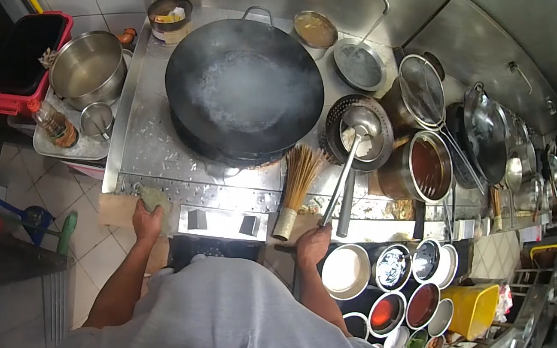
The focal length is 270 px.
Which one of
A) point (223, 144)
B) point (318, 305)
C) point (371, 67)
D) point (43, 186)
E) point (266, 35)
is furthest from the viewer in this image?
point (43, 186)

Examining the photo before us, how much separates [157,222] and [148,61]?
57.2cm

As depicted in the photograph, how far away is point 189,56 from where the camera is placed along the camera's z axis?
2.147 ft

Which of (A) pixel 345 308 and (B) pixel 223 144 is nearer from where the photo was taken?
(B) pixel 223 144

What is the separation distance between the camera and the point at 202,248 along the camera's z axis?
1.35m

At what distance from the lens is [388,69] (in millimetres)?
1040

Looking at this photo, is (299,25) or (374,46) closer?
(299,25)

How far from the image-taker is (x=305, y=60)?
2.377 feet

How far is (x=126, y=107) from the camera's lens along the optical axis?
0.72 m

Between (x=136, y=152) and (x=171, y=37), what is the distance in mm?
432

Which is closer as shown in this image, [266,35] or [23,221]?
[266,35]

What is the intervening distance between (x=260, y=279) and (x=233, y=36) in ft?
2.19

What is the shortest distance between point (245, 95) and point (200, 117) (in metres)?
0.16

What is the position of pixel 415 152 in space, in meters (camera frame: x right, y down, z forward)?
(1.242, -0.169, 2.121)

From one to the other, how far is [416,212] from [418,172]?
164.4 cm

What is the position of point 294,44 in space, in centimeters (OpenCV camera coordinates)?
(6.7, -40.3, 76.5)

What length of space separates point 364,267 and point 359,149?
381 millimetres

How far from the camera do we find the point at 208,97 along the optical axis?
711 mm

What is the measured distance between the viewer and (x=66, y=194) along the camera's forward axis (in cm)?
116.1

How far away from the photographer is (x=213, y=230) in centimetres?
70.4

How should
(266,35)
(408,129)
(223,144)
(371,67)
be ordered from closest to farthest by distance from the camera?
(223,144) → (266,35) → (408,129) → (371,67)

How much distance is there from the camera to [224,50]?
725 millimetres

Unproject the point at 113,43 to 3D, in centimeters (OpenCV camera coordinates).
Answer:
(-56.2, -46.7, 71.5)
